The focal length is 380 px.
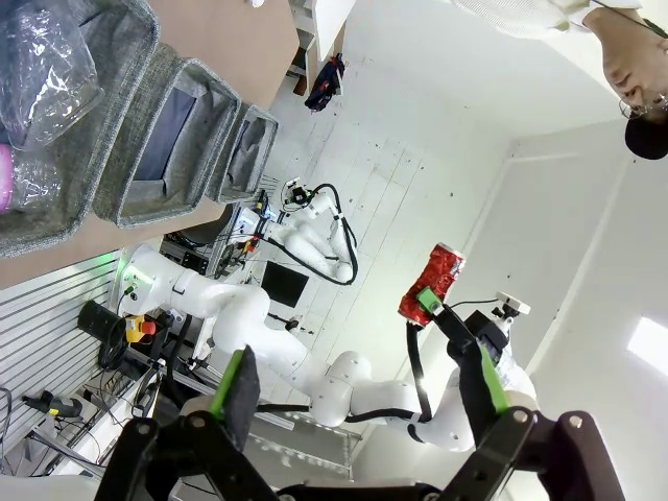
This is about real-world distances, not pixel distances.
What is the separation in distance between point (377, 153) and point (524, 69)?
182.5cm

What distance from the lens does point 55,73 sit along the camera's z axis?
0.801ft

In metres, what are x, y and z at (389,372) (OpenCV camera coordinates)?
(0.575, 1.290, 4.059)

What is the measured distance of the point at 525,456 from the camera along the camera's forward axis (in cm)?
9.0

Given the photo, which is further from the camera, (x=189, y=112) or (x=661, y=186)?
(x=661, y=186)

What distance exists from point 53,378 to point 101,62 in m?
0.74

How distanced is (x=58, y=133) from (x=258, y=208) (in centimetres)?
199.7

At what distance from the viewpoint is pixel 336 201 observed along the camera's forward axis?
2179mm

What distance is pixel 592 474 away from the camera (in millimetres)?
69

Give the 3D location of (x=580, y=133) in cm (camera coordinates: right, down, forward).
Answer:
(194.8, -98.8, 249.2)

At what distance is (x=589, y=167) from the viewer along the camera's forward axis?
2261 mm

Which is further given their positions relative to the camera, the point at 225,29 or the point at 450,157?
the point at 450,157

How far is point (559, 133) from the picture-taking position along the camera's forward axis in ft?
9.25

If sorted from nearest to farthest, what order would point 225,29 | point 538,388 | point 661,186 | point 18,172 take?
point 18,172
point 225,29
point 661,186
point 538,388

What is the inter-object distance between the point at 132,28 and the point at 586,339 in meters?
2.29

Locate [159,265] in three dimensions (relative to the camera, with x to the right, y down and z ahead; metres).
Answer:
(-0.470, 0.025, 0.921)

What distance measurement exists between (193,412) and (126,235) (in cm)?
57.4

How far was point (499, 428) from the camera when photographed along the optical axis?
89 mm

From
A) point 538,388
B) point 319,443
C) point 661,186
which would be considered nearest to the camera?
point 661,186

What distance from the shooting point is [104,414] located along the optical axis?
820 millimetres

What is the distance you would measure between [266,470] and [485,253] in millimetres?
2793

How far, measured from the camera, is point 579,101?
84.82 inches

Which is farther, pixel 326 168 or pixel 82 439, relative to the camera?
pixel 326 168
